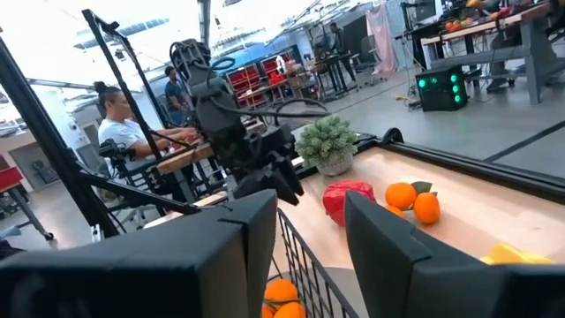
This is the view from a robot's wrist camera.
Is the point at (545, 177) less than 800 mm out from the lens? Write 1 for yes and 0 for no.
1
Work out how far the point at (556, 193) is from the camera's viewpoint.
360 mm
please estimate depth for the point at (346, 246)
437 mm
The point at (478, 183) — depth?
461 mm
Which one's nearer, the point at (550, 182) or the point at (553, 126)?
the point at (550, 182)
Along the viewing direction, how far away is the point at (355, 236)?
94 mm
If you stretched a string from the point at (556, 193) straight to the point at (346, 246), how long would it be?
284 mm
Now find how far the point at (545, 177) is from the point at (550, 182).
12 mm
